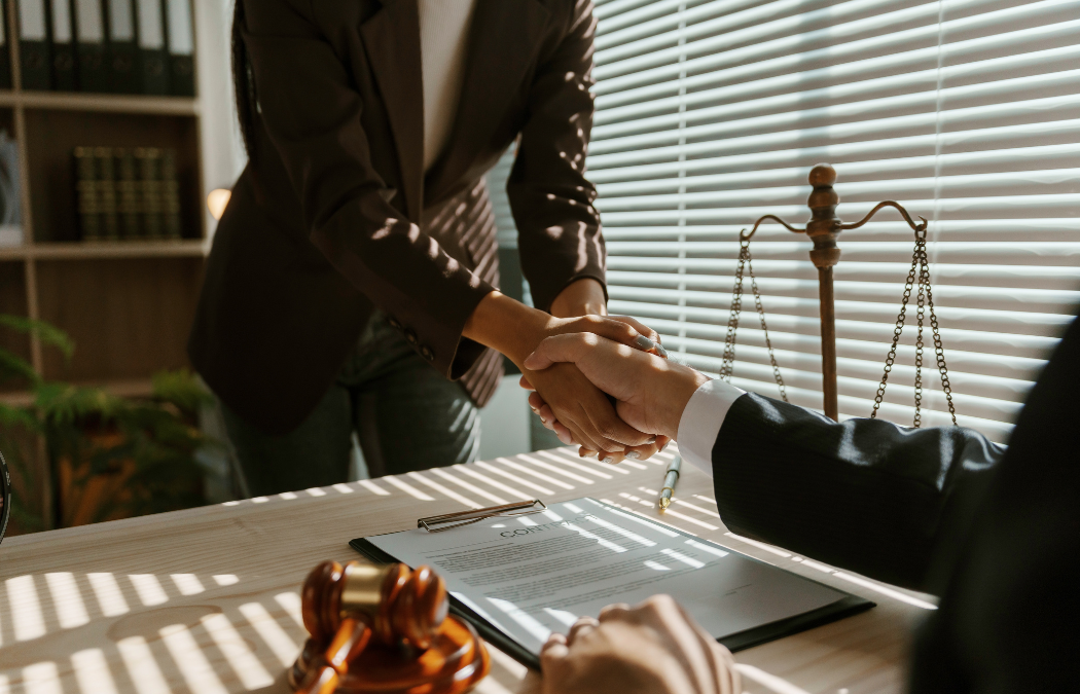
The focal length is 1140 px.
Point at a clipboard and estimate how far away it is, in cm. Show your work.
Position in the image: (535, 663)
Edge pixels: (349, 542), (871, 607)
Span in pixels = sqrt((871 - 349)^2 + (607 - 542)^2) = 526 px
Real span ≈ 34.6 cm
Depth = focal length * real span / span in pixels = 1140 * 34.6 / 526 = 75.0 cm
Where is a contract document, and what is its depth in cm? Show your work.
Position in the image: (603, 571)
Edge pixels: (352, 545), (870, 606)
Span in pixels = sqrt((870 - 352)^2 + (606 - 545)^2) = 522 px
Real span ≈ 37.1 cm
Depth = focal length * real span / span in pixels = 1140 * 37.1 / 522 = 81.0 cm
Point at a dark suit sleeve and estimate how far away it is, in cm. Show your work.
Position in the image: (849, 485)
Edge pixels: (713, 464), (974, 507)
Span in pixels = sqrt((974 - 713)^2 + (507 - 464)^2) = 265 px
Real span ≈ 17.8 cm
Depth = focal length * real span / span in pixels = 1140 * 17.8 / 265 = 76.6 cm
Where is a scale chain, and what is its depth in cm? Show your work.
Position in the image: (921, 316)
Edge pixels: (915, 428), (921, 226)
Span in pixels = sqrt((921 - 915)^2 + (428 - 226)^2) = 202 px
Real span ≈ 18.3 cm
Depth = focal length * real span / span in pixels = 1140 * 18.3 / 202 = 103.3 cm
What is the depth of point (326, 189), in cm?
113.6
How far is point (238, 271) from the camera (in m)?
1.360
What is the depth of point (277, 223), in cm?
134.9
